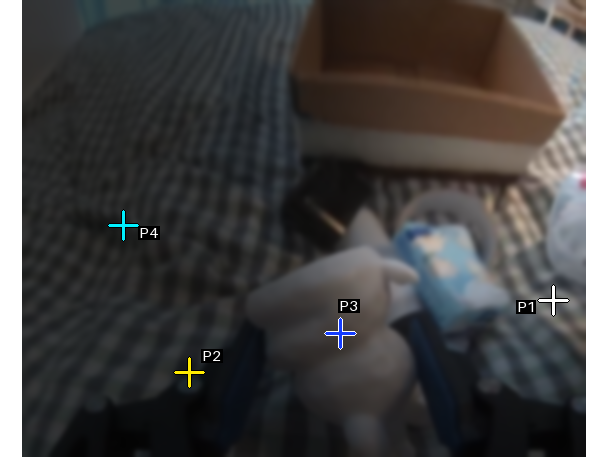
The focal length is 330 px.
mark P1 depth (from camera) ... 163mm
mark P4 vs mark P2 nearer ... Mark P2
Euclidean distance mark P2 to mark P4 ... 145mm
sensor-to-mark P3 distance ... 88mm
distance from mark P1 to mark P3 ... 166mm
